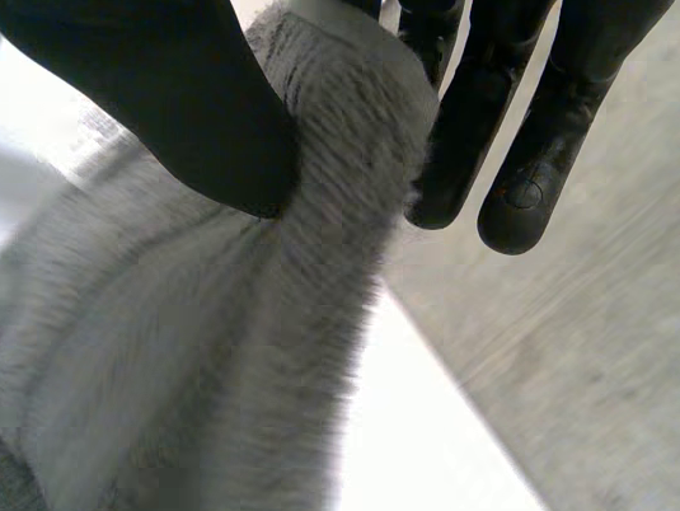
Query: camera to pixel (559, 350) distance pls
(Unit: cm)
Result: about 62.2 cm
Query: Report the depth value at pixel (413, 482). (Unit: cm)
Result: about 48.9 cm
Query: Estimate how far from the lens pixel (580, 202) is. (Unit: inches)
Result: about 24.9 in
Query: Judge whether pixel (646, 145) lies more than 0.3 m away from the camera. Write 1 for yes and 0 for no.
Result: 1
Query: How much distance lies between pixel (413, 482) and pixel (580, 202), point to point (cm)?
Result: about 40.0 cm
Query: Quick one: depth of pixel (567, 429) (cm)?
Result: about 60.4 cm
